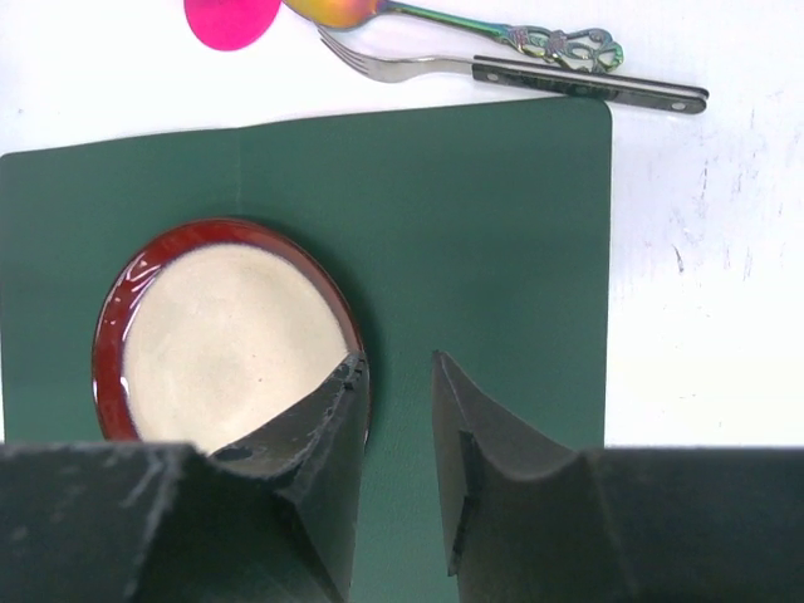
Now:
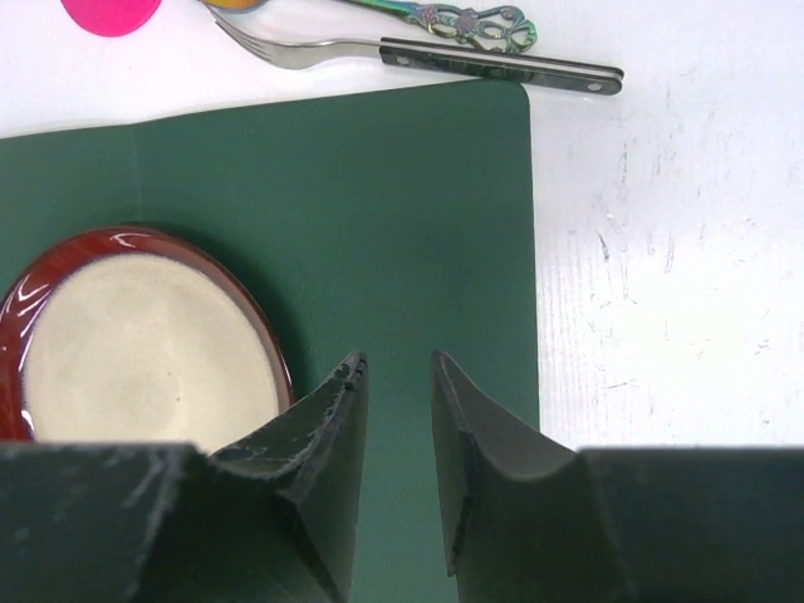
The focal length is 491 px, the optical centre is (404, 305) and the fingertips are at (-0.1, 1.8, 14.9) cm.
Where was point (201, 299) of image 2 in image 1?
[289, 289]
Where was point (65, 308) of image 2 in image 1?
[167, 288]
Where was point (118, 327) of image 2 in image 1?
[212, 309]
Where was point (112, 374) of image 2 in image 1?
[202, 352]
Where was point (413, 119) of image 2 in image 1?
[499, 131]
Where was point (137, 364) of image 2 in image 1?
[225, 345]
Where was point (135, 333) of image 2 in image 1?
[226, 316]
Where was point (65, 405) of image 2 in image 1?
[159, 376]
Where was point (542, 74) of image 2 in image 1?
[626, 93]
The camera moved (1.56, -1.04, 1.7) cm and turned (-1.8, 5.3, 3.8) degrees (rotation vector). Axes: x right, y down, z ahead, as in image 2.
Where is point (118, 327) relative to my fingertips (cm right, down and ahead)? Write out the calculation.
Match in image 1: (212, 309)
Lens distortion: small
Without the rotation = (212, 309) rotated by (1.8, -5.3, -3.8) degrees = (158, 308)
Parallax in x = 158 - 118 = 40 px
Pixels from centre = 158 - 404 = -246 px
Depth = (focal length × move right - pixels from centre × move ahead) / parallax = (491 × 1.56 - (-246) × 1.7) / 40 = (765.96 - (-418.2)) / 40 = 1184.16 / 40 = 29.6 cm
Right of the camera ≈ -17.5 cm
Down from the camera ≈ 1.4 cm
Offset = (right, down, depth) - fingertips = (-17.5, 1.4, 29.6) - (-0.1, 1.8, 14.9) = (-17.4, -0.4, 14.7) cm
Between the fingers? no
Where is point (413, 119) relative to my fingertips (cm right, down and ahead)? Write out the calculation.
Match in image 1: (499, 131)
Lens distortion: small
Without the rotation = (499, 131) rotated by (1.8, -5.3, -3.8) degrees = (441, 111)
Parallax in x = 441 - 413 = 28 px
Pixels from centre = 441 - 404 = 37 px
Depth = (focal length × move right - pixels from centre × move ahead) / parallax = (491 × 1.56 - 37 × 1.7) / 28 = (765.96 - 62.9) / 28 = 703.06 / 28 = 25.1 cm
Right of the camera = (x - centre x) × depth / focal length = (413 - 404) × 25.1 / 491 = 0.5 cm
Down from the camera = (y - centre y) × depth / focal length = (119 - 305) × 25.1 / 491 = -9.5 cm
Offset = (right, down, depth) - fingertips = (0.5, -9.5, 25.1) - (-0.1, 1.8, 14.9) = (0.6, -11.3, 10.2) cm
Between the fingers? no
